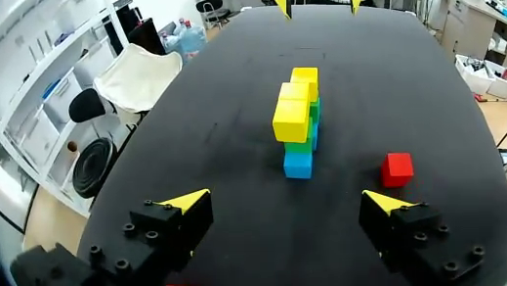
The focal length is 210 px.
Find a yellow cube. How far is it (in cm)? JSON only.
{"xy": [291, 118], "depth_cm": 19.6}
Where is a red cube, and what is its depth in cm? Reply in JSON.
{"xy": [398, 171], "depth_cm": 20.0}
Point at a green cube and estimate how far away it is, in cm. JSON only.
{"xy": [289, 147], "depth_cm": 23.0}
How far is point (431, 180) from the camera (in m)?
0.212
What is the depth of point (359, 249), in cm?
17.6
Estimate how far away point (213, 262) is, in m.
0.179
